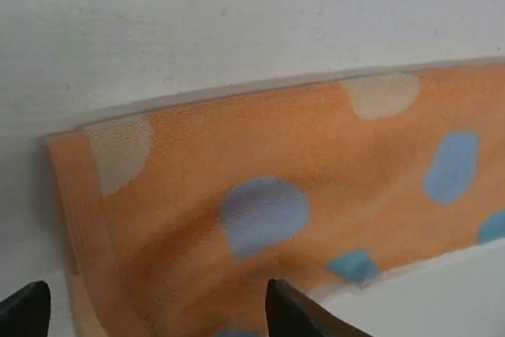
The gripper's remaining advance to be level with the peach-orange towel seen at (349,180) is 9.1 centimeters.
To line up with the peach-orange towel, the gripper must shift right.
